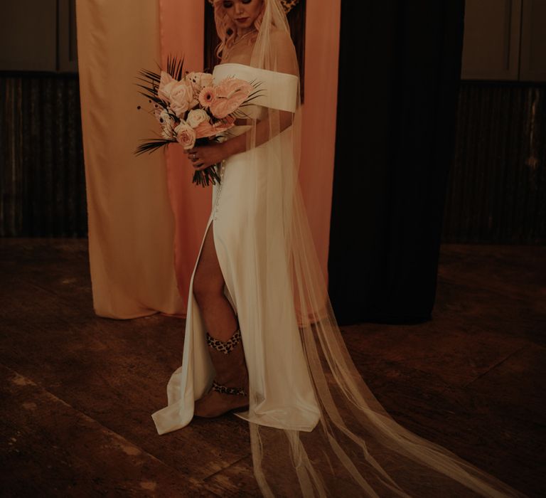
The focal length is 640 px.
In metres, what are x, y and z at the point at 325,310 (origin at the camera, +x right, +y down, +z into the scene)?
(0.20, 0.24, 2.52)

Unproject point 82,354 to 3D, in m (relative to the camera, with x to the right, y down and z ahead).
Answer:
(-0.94, 0.52, 3.17)

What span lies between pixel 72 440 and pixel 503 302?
2.99 meters

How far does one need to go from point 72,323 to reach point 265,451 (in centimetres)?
177

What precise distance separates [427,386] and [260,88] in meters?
1.52

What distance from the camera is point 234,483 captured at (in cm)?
209

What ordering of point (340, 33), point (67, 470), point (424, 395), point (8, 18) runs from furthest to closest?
1. point (8, 18)
2. point (340, 33)
3. point (424, 395)
4. point (67, 470)

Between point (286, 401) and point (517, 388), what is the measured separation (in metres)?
1.14

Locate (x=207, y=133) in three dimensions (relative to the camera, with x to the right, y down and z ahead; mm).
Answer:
(-222, -394, 2201)

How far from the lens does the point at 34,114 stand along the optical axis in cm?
560

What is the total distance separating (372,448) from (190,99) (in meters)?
1.36

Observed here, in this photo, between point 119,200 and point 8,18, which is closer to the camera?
point 119,200

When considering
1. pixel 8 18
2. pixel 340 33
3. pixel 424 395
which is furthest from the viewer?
pixel 8 18

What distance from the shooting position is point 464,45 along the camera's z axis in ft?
18.7

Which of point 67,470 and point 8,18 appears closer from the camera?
point 67,470

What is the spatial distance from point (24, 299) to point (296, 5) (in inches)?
95.0

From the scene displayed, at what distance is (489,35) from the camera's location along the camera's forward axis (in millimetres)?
5699

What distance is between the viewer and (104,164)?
142 inches

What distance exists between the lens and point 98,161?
3588 millimetres

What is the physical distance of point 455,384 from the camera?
293 centimetres

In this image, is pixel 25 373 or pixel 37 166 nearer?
pixel 25 373

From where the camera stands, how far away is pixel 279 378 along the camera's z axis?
2473 millimetres

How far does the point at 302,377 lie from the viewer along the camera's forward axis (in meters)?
2.50
